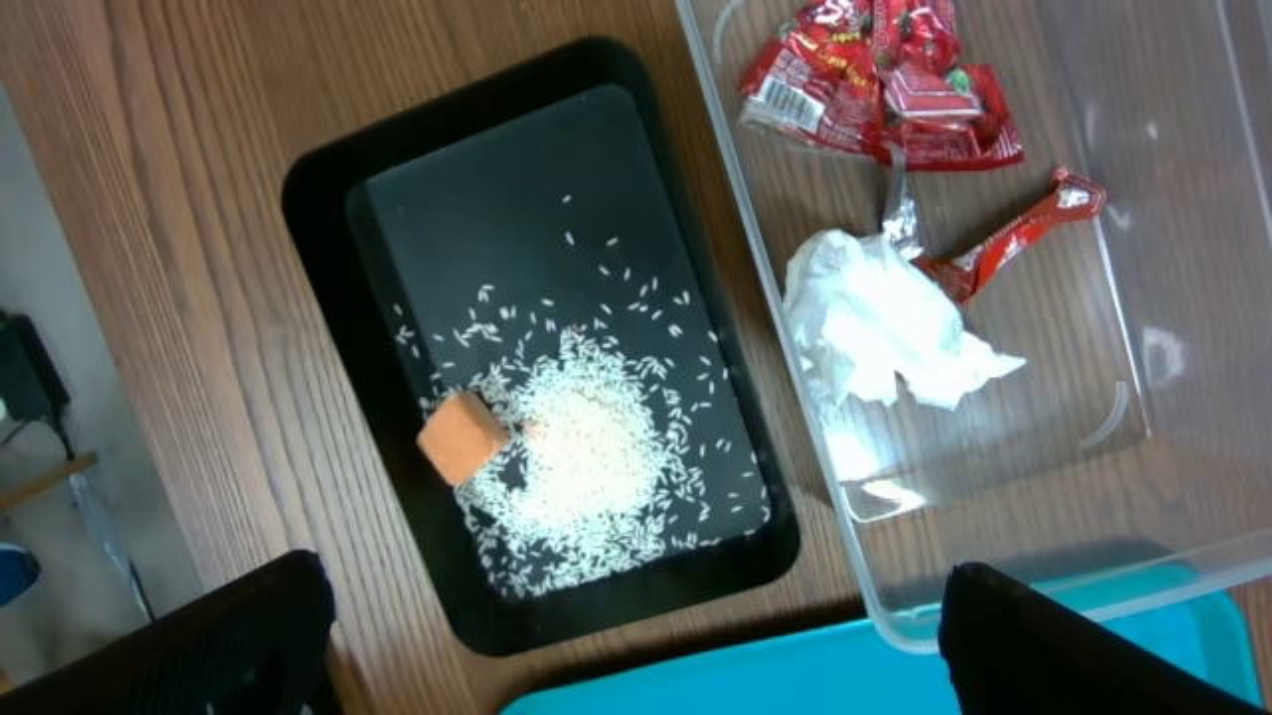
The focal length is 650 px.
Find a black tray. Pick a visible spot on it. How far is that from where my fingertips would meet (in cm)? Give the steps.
Where the fingertips would meet: pixel (632, 588), depth: about 9.5 cm
Black tray: pixel (390, 285), depth: about 34.6 cm
Forward = object depth - fingertip depth = 34.6 - 9.5 = 25.1 cm
Right of the fingertips: about -13.2 cm
Down from the fingertips: about -7.4 cm
Distance = sqrt(forward^2 + right^2 + down^2) = sqrt(25.1^2 + (-13.2)^2 + (-7.4)^2) = 29.3 cm
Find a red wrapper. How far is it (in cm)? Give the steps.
Location: (859, 46)
Edge pixels: (742, 85), (996, 85)
Apparent size = 996 - 742 = 254 px
Physical size: about 11.3 cm
Depth = focal length * physical size / apparent size = 650 * 11.3 / 254 = 28.9 cm
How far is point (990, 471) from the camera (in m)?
0.336
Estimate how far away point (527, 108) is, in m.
0.322
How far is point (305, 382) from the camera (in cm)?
36.2
